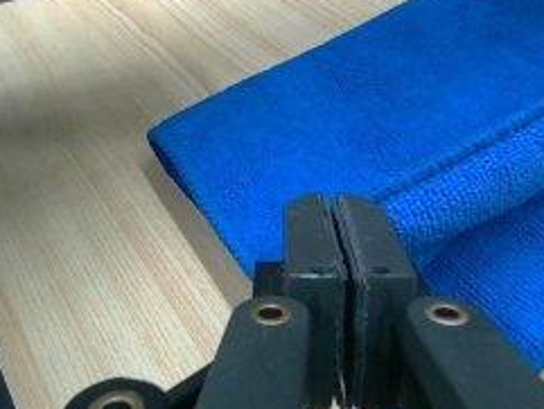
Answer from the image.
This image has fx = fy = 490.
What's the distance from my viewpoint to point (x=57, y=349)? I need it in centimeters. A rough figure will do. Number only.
16
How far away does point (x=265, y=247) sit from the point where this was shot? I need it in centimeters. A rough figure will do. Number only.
16
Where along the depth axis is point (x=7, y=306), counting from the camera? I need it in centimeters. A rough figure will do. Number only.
17
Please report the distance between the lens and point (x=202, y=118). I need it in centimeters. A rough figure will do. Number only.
20
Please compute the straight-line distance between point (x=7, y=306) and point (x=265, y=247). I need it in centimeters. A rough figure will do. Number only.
9
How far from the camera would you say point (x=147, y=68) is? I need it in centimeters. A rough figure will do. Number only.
24
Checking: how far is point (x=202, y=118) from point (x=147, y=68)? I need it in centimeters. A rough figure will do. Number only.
6
